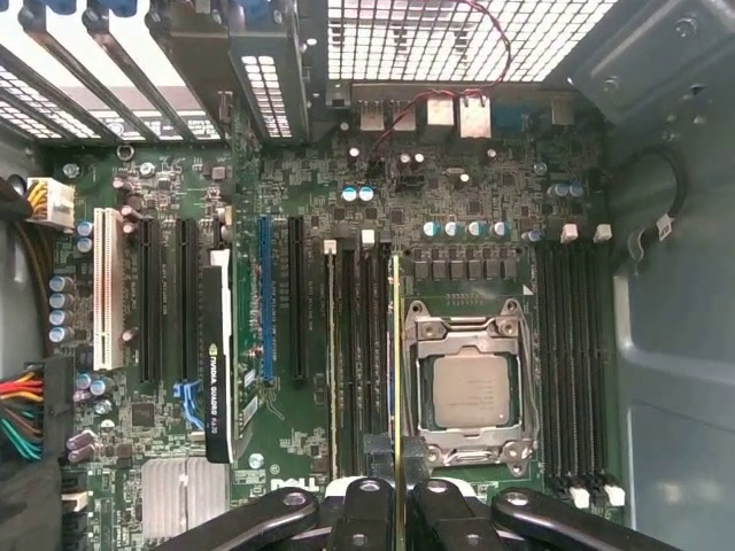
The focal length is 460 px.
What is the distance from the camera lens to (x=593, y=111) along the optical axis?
0.27 meters

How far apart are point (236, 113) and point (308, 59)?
0.04 metres

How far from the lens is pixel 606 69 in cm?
20.3

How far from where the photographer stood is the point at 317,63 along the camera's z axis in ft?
0.69

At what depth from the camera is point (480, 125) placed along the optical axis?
24.1 cm

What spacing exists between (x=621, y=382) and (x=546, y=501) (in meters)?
0.19

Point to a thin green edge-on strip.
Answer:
(396, 380)

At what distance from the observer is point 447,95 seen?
0.791ft

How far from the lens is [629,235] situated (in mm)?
258

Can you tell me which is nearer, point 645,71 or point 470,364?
point 645,71

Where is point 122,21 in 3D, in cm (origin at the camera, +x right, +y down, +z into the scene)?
(-8.2, -8.8, 15.1)

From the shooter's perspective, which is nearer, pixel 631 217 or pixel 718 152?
pixel 718 152

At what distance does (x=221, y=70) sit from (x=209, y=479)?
0.656 feet

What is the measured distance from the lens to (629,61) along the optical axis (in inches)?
7.53

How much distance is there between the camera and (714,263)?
0.20 metres

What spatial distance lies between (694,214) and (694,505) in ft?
0.46

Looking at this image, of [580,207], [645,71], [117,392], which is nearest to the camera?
[645,71]

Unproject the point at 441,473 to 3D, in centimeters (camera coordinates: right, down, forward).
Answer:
(4.3, 10.9, 25.8)
